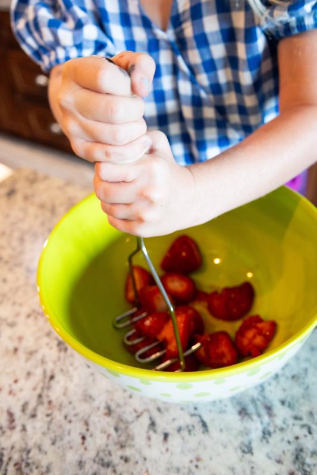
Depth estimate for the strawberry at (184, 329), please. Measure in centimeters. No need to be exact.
About 47cm

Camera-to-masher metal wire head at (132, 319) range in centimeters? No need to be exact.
About 50cm

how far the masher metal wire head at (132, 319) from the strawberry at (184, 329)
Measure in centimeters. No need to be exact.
About 5cm

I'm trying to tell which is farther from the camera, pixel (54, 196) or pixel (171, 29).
Pixel (54, 196)

